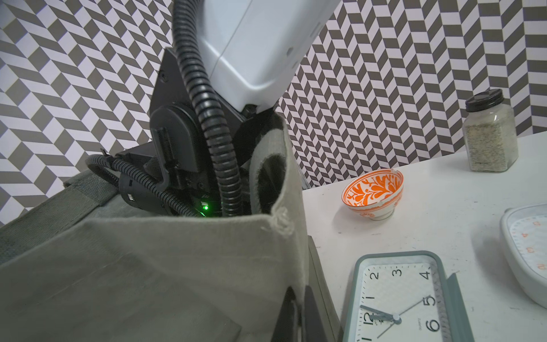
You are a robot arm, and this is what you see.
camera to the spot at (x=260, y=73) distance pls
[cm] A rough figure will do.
10 cm

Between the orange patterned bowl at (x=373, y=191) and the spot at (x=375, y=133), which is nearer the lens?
the orange patterned bowl at (x=373, y=191)

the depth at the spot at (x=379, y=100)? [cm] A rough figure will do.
50 cm

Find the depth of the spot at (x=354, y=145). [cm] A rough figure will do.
60 cm

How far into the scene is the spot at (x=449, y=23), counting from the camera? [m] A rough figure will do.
0.38 m

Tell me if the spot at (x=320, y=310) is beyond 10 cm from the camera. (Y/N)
Y

